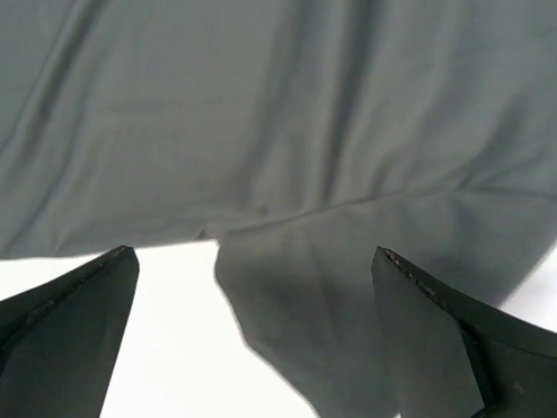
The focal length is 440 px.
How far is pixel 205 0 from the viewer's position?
222mm

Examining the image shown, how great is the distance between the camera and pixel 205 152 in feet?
0.772

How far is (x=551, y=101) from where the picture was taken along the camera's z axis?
187 millimetres

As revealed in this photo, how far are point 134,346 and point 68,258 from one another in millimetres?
69

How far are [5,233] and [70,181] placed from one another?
66mm

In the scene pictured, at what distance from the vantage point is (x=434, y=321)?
9.7 cm

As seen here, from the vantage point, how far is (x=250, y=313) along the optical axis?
244mm

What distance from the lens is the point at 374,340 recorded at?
226mm

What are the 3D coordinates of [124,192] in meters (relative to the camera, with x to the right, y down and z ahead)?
(-0.088, -0.010, 0.251)

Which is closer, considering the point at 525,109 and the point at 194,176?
the point at 525,109

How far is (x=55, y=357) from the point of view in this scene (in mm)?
94

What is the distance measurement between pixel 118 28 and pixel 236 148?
0.304ft

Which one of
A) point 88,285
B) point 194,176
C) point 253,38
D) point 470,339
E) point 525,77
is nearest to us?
point 470,339

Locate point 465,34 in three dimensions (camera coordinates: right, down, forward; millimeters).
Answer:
(81, -76, 192)

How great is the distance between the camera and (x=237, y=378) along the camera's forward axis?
9.94 inches

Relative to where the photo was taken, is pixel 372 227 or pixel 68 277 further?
pixel 372 227

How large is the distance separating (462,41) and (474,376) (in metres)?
0.161

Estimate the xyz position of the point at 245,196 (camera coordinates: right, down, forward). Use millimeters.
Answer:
(-18, -7, 234)

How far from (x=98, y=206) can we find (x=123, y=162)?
32 millimetres

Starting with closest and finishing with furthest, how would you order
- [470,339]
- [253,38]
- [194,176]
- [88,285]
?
1. [470,339]
2. [88,285]
3. [253,38]
4. [194,176]

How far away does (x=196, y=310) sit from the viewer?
25.3cm

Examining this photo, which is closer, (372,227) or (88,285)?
(88,285)

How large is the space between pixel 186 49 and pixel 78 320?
0.544 ft
